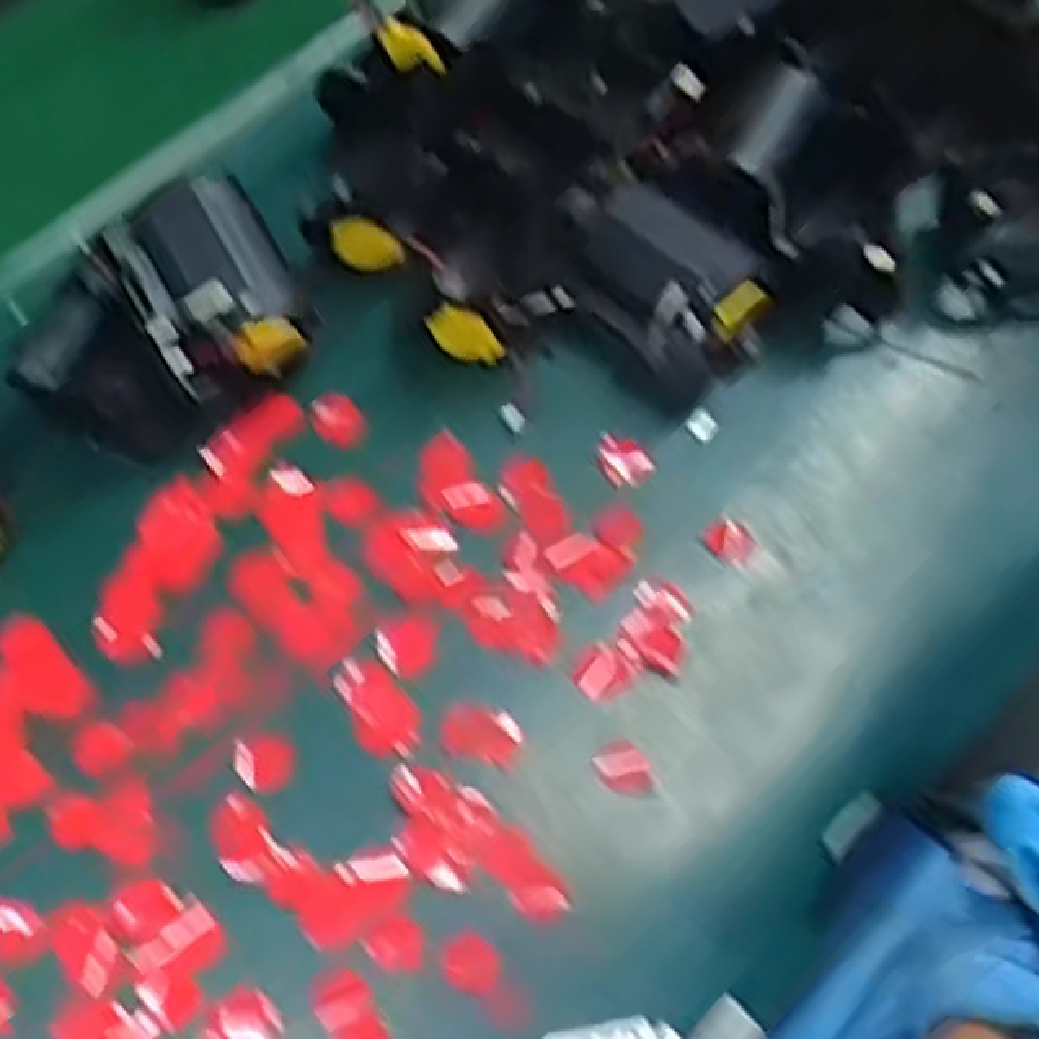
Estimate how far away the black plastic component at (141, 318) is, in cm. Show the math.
Opposite edges: (15, 389), (258, 208)
Actual size ≈ 10.3 cm
Size in the image = sqrt((258 - 15)^2 + (389 - 208)^2) = 303 px
Focal length ≈ 1250 px
Depth = focal length * actual size / size in the image = 1250 * 10.3 / 303 = 42.5 cm
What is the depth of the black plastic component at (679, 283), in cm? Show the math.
Opposite edges: (564, 215), (713, 383)
Actual size ≈ 8.1 cm
Size in the image = sqrt((713 - 564)^2 + (383 - 215)^2) = 225 px
Depth = focal length * actual size / size in the image = 1250 * 8.1 / 225 = 45.0 cm
